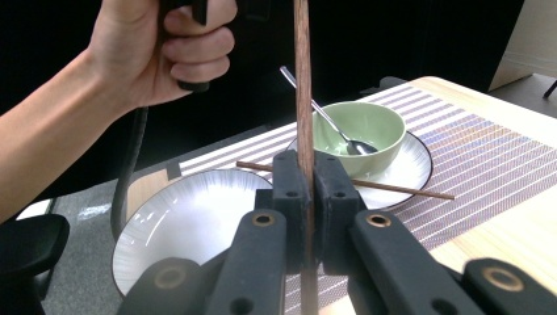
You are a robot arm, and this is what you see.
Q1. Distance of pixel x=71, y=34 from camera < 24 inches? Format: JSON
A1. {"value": false}

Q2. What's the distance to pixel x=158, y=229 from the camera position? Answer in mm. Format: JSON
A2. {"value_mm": 324}

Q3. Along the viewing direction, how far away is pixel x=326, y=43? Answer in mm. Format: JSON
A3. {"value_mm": 1410}

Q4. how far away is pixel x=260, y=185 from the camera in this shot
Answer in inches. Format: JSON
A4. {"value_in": 13.3}

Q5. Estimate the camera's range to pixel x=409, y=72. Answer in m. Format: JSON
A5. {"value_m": 1.569}

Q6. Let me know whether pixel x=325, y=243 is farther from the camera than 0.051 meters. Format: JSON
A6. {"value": true}

